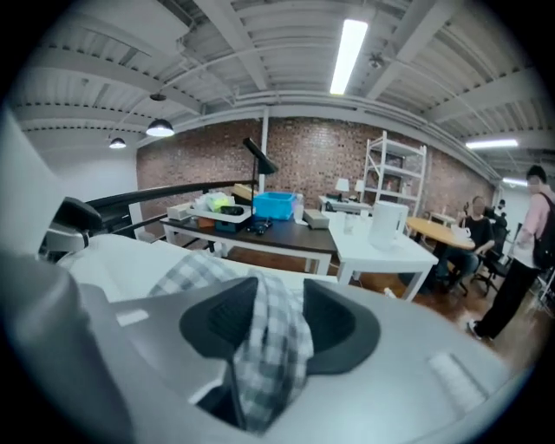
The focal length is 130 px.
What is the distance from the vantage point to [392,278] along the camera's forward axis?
1297mm

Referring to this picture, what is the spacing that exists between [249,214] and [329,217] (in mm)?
705

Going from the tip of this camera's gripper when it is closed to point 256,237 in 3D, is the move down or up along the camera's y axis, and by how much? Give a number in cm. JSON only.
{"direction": "down", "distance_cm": 5.7}

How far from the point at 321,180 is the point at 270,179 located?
109.4 cm

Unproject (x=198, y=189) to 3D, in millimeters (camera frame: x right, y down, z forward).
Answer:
(-847, -281, 1243)

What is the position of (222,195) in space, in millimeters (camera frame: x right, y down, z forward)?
(-352, -129, 779)

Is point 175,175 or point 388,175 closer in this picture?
point 388,175

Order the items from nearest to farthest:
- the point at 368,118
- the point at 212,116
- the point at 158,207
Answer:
1. the point at 368,118
2. the point at 212,116
3. the point at 158,207

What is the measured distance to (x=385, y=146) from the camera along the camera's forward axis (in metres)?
1.612

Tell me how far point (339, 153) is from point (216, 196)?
2.586 metres

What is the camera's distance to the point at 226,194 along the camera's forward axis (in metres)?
3.143

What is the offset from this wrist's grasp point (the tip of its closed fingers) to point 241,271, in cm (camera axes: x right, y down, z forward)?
(-11.5, 13.1, 29.8)

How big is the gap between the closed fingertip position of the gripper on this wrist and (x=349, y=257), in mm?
527

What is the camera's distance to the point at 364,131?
2.149 metres

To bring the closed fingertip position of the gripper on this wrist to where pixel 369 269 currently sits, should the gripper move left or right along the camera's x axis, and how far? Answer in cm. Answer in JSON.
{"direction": "right", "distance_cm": 42.5}

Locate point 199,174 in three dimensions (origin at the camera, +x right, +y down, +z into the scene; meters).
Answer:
(-2.142, -1.128, 3.174)

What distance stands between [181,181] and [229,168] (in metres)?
1.790

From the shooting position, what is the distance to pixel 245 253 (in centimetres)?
182.5

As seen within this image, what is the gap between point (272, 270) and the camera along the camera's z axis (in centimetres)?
42.2

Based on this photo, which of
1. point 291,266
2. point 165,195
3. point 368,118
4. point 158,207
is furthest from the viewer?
point 158,207

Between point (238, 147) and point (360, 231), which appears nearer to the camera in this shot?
point (360, 231)

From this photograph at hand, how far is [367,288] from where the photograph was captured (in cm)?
120.4

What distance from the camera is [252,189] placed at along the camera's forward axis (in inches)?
27.47

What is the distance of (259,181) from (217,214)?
2.185m

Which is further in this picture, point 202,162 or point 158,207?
point 158,207

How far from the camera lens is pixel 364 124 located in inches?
83.07

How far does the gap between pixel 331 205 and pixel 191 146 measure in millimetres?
3881
